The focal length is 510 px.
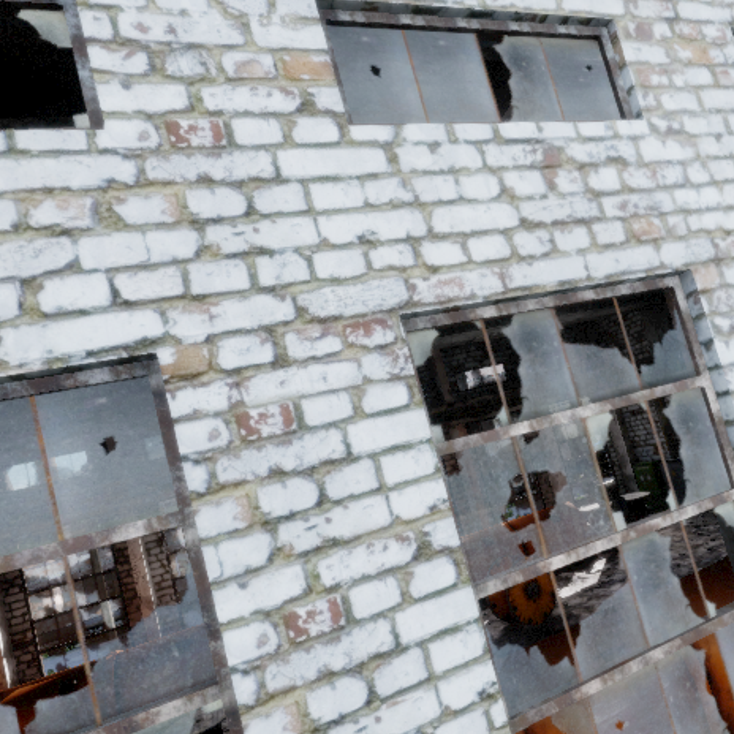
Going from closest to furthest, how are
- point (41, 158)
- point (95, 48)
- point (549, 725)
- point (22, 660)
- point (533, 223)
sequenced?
point (41, 158)
point (95, 48)
point (533, 223)
point (549, 725)
point (22, 660)

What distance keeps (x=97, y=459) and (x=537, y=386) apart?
18.7m

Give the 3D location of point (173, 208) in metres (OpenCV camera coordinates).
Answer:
(-1.22, -1.00, 3.55)

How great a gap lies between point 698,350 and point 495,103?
17.6 feet

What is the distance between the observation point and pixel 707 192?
4778mm

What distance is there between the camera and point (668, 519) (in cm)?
395

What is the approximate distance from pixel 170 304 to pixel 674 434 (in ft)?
78.5

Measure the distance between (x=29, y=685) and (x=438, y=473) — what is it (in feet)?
55.4

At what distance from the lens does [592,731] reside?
19.6 feet

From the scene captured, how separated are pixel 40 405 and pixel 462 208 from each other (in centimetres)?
341

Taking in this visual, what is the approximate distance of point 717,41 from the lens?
17.5 feet

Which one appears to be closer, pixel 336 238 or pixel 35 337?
pixel 35 337

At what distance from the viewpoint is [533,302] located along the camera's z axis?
4.18 meters

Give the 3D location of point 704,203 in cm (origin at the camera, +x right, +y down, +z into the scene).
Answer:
(325, -155, 473)

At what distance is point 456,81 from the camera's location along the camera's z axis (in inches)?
316

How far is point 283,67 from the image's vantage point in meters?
4.01

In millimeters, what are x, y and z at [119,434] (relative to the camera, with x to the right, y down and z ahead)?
(-9192, 2670, 19986)

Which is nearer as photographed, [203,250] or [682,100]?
[203,250]

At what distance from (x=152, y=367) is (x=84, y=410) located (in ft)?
3.83

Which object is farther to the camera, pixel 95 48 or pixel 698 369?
pixel 698 369

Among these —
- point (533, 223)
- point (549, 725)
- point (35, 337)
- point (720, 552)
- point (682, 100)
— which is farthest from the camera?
point (720, 552)

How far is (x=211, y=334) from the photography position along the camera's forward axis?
11.1 feet

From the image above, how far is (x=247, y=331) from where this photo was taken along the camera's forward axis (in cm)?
344
